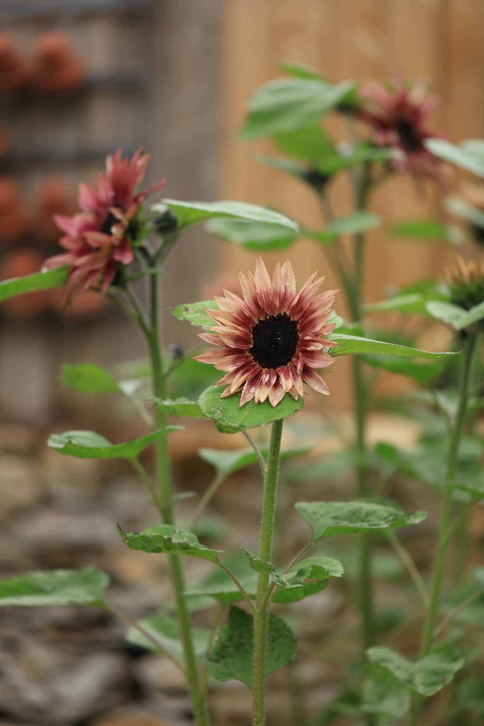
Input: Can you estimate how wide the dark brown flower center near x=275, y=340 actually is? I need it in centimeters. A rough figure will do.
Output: 4
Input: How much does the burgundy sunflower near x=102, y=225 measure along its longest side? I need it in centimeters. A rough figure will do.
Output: 15
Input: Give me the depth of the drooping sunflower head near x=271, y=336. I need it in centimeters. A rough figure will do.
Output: 79
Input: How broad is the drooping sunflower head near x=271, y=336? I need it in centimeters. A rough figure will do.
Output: 11
